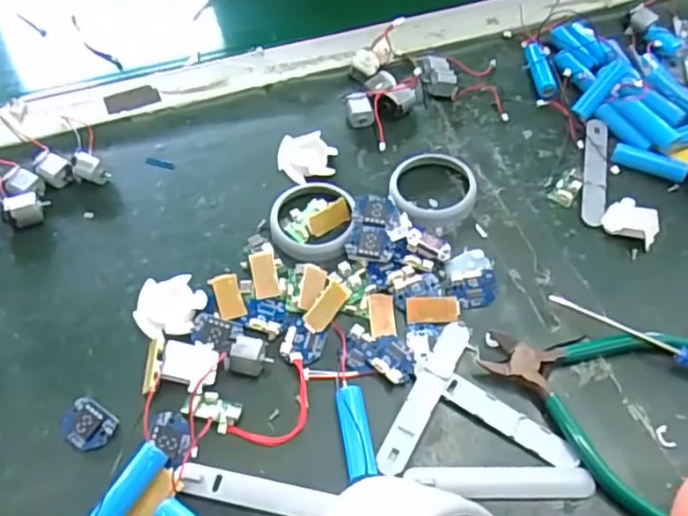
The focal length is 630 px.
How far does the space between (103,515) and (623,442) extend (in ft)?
0.87

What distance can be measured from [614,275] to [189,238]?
0.893 feet

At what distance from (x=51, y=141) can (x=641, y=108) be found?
0.42 m

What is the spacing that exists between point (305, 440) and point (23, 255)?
0.725ft

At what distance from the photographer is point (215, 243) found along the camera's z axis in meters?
0.41

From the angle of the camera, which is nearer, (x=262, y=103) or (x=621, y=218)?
(x=621, y=218)

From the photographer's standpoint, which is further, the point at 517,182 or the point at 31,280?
the point at 517,182

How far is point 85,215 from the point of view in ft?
1.38

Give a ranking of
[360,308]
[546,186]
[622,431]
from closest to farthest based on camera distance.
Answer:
[622,431]
[360,308]
[546,186]

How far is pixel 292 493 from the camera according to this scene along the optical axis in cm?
31.7

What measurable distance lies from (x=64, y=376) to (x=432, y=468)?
21.0 cm

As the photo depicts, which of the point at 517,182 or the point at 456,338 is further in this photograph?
the point at 517,182

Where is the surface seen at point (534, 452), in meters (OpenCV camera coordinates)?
(0.099, 0.101, 0.329)

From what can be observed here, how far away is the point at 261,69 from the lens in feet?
1.63

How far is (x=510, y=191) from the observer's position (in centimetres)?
43.3

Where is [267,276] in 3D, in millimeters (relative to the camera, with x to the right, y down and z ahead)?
(-47, 12, 389)

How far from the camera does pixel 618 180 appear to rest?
1.444 ft

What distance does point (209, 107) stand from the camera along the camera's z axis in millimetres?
476

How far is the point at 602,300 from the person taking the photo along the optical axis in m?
0.39

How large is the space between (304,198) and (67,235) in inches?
6.17

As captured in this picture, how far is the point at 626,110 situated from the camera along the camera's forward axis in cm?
45.4

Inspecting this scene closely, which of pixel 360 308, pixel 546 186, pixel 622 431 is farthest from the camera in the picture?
pixel 546 186

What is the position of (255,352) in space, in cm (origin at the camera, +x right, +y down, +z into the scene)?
(-4.9, 5.2, 34.7)
